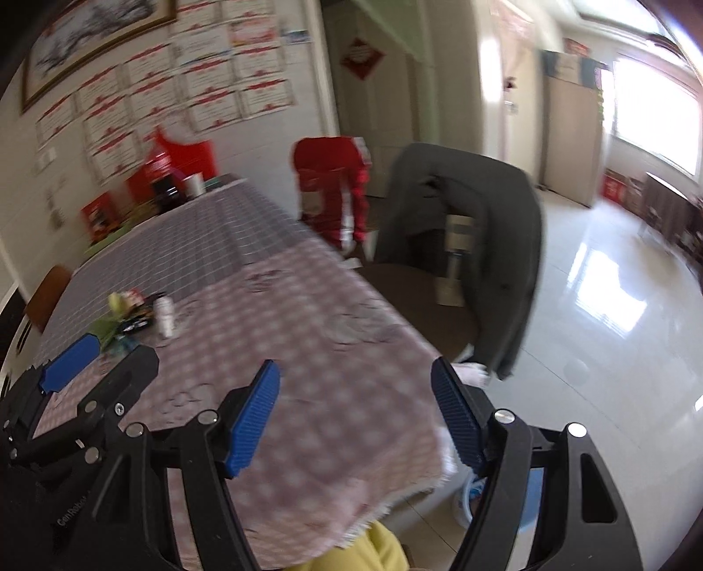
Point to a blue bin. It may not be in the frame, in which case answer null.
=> (465, 501)
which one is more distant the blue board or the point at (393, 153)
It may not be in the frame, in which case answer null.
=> null
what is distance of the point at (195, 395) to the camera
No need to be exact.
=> approx. 9 inches
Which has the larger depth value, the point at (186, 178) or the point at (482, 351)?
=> the point at (186, 178)
